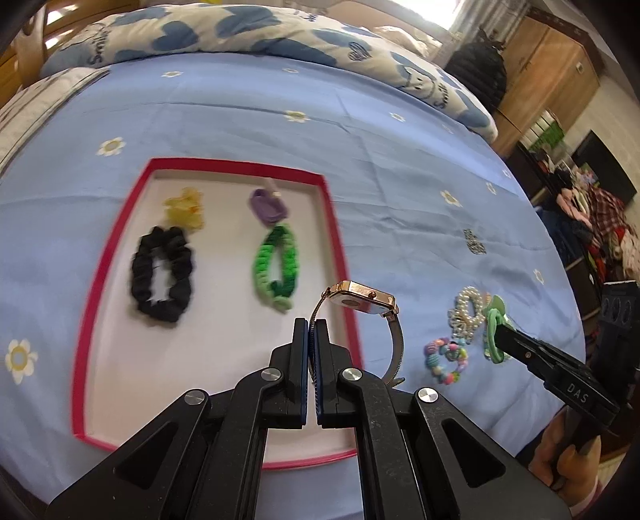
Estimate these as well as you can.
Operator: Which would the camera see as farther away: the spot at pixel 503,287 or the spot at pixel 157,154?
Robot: My answer is the spot at pixel 503,287.
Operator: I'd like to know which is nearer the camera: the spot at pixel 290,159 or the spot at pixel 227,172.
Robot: The spot at pixel 227,172 sits closer.
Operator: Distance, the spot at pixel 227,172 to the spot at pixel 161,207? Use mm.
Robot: About 86 millimeters, straight-line.
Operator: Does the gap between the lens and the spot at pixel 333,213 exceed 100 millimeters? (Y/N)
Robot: Y.
